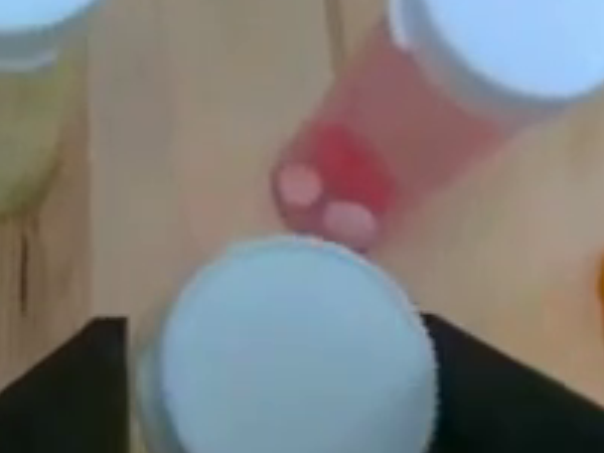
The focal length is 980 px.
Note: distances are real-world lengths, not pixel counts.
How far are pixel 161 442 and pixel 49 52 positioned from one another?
4.3 cm

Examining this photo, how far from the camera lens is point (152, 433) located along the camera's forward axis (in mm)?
90

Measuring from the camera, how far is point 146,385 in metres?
0.09

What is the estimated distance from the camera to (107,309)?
0.15 metres

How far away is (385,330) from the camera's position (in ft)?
0.31

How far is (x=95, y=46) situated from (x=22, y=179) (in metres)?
0.04

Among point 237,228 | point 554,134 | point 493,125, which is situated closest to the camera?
point 493,125

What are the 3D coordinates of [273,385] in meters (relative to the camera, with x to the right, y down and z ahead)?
(-0.003, 0.014, 0.089)

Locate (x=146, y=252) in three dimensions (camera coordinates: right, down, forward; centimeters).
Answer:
(-2.5, 0.4, 15.6)

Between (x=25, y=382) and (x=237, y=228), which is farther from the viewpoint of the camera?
(x=237, y=228)

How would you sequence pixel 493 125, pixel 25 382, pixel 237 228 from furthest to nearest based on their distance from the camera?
pixel 237 228 → pixel 493 125 → pixel 25 382

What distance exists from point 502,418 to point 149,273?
84 mm

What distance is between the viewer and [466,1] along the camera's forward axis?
0.12 meters

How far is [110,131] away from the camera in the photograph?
0.16 m

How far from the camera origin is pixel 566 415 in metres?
0.08

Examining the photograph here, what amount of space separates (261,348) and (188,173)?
0.08 meters

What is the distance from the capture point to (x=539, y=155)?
185 millimetres

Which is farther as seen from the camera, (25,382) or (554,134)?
(554,134)

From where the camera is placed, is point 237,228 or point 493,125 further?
point 237,228

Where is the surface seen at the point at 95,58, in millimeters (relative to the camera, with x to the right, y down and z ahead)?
(-36, -29, 165)

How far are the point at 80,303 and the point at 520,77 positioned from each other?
0.07m

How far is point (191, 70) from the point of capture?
16.9 cm
